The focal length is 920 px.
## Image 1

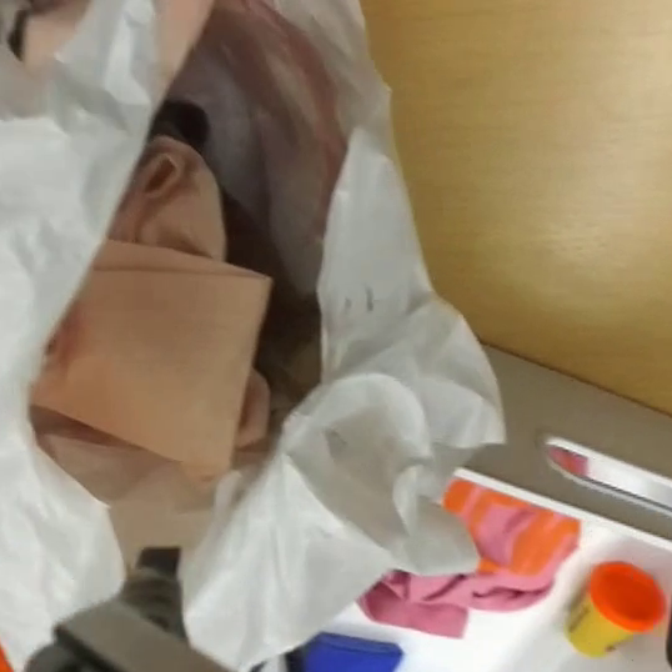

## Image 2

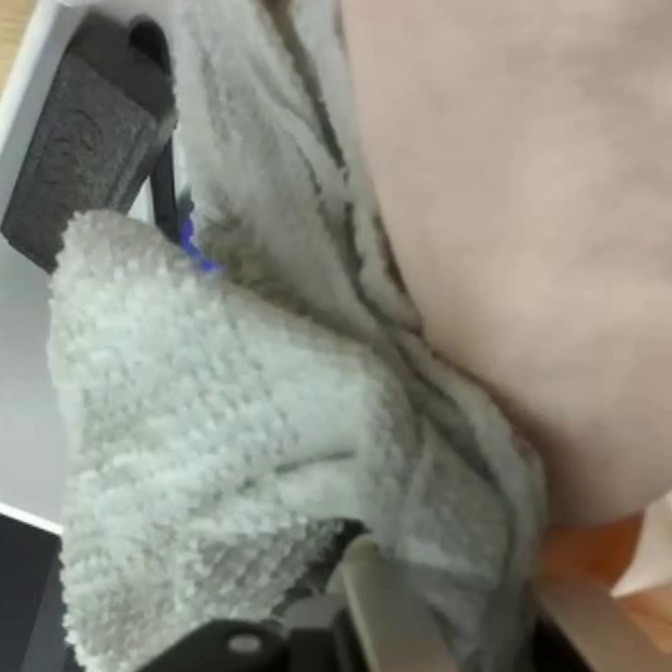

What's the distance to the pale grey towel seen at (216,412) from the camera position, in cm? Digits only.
14

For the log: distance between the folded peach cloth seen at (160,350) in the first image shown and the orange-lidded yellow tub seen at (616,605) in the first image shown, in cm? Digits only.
35

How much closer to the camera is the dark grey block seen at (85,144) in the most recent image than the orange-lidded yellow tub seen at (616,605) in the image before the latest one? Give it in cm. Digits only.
17

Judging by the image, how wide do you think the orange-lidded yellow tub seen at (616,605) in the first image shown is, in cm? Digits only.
5

